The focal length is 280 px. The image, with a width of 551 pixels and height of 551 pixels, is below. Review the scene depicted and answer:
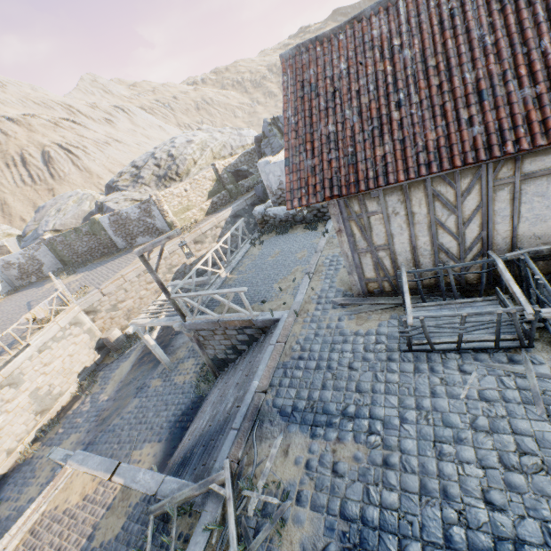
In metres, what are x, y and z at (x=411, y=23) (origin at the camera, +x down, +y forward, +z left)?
(-5.22, 5.91, -2.83)

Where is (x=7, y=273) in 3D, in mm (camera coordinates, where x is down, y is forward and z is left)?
(-195, 26792, 24898)

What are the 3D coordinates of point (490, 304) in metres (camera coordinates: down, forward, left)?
(0.60, 5.84, -4.46)

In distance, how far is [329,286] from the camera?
8702 millimetres

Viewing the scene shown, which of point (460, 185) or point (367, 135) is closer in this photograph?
point (460, 185)

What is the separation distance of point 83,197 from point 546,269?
113 ft

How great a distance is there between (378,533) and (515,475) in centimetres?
193

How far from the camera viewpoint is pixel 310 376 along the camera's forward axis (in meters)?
6.16

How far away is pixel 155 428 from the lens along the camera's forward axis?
431 inches

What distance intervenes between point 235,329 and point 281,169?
7.88 metres

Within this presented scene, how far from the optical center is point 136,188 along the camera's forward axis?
2840cm

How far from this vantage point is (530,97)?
15.4ft

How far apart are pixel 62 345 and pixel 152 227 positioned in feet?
35.4

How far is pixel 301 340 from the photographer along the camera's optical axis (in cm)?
718

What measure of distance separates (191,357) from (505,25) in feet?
48.2

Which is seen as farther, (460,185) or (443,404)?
(460,185)

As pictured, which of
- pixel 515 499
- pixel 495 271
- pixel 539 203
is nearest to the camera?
pixel 515 499

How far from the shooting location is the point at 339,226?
6.64m

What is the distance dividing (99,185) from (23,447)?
4551 centimetres

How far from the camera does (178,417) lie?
36.1 feet

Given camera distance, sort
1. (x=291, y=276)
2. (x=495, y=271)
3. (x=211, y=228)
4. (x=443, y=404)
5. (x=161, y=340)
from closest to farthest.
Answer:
(x=443, y=404)
(x=495, y=271)
(x=291, y=276)
(x=161, y=340)
(x=211, y=228)

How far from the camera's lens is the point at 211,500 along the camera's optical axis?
4724 millimetres

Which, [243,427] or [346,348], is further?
[346,348]
